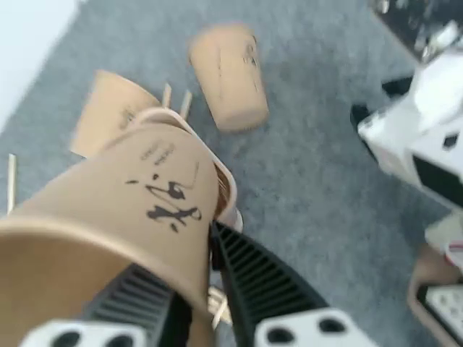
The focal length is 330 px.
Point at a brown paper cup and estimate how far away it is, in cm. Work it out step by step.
Pixel: (224, 61)
Edges: (218, 26), (237, 130)
Apparent size = sqrt((237 - 218)**2 + (130 - 26)**2) = 106 px
Actual size ~ 10.2 cm
Depth = focal length * actual size / apparent size = 330 * 10.2 / 106 = 31.8 cm
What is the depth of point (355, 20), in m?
0.366
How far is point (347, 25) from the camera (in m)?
0.366
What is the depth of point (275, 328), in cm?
7.4
